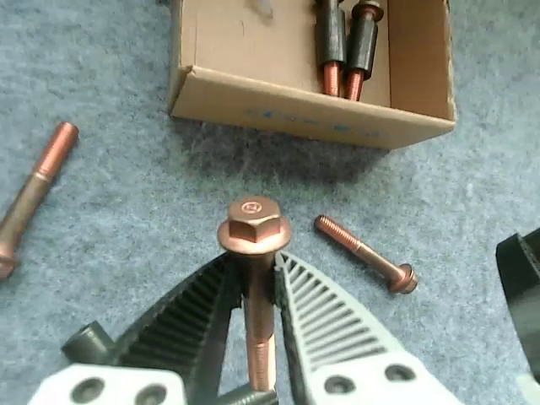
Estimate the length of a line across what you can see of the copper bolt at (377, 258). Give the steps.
True size ≈ 6.9 cm
Endpoints: (329, 217), (413, 289)
Size in the image = √((413 − 329)² + (289 − 217)²) = 111 px
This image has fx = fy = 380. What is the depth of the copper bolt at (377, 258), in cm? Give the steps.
Depth = focal length × true size ÷ size in the image = 380 × 6.9 ÷ 111 = 23.6 cm
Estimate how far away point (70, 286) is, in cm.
17.9
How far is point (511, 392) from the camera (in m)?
0.274
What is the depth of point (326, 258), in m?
0.232
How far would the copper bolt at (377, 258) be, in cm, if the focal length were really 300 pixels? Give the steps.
Depth = focal length × true size ÷ size in the image = 300 × 6.9 ÷ 111 = 18.6 cm
